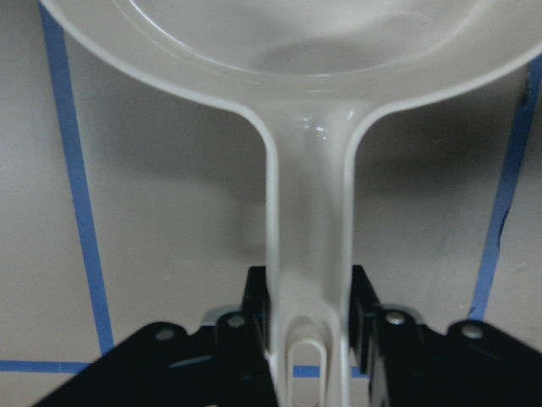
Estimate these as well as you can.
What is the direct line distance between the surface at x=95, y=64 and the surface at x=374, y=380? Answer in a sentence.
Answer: The direct distance between the surface at x=95, y=64 and the surface at x=374, y=380 works out to 7.5 inches.
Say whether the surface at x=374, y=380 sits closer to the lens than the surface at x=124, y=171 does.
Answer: Yes.
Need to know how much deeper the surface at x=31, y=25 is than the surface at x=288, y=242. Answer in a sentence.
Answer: Subtracting the depth of the surface at x=288, y=242 from that of the surface at x=31, y=25 gives 1.0 inches.
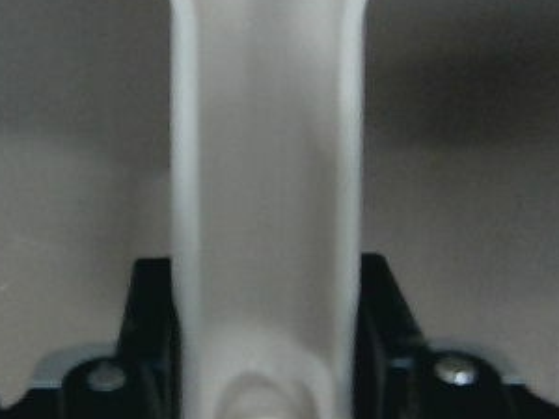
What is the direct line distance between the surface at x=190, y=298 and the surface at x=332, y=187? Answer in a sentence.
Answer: The direct distance between the surface at x=190, y=298 and the surface at x=332, y=187 works out to 1.3 inches.
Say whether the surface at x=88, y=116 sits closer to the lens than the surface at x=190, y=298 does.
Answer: No.
